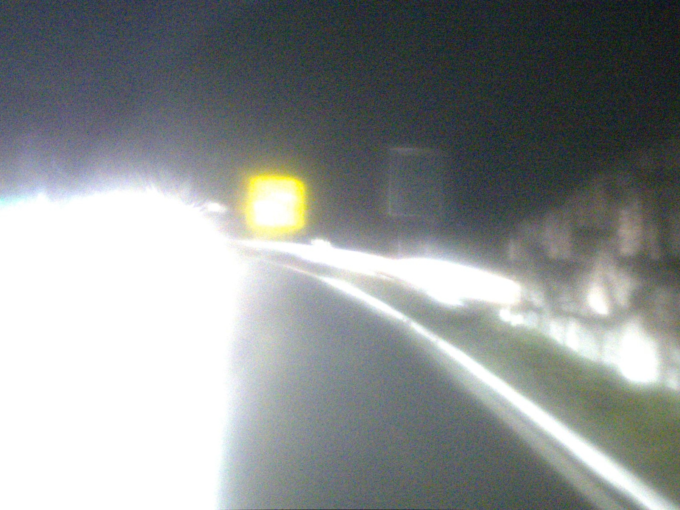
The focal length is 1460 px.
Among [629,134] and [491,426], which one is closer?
[491,426]

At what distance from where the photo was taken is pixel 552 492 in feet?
28.6

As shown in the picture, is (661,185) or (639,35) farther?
(639,35)

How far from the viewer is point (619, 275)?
14.2m

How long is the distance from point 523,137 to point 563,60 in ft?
7.32

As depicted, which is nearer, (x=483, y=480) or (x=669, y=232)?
(x=483, y=480)

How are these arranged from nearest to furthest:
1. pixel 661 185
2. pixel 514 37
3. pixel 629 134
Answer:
pixel 661 185, pixel 629 134, pixel 514 37

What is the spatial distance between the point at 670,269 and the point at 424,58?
155ft

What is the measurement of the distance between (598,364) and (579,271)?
1.98 meters

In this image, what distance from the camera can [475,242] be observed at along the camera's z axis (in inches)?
1541

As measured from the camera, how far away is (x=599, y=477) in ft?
29.2

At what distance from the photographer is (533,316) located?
18579 mm

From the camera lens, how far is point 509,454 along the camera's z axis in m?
10.2

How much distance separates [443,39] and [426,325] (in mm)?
38084

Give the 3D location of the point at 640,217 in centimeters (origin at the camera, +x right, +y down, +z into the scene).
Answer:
(278, -34, 1345)

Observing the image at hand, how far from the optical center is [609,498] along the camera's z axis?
8492mm

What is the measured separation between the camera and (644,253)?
1302cm

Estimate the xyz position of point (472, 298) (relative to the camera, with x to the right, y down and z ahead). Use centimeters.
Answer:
(256, 83, 2817)

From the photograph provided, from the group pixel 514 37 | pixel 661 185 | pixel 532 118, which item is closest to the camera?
pixel 661 185

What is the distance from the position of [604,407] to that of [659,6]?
28.1 m

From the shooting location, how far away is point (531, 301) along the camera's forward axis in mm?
18811

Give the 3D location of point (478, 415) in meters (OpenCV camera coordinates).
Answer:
(1.18, 1.36, 12.48)

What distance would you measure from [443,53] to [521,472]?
50.3 meters
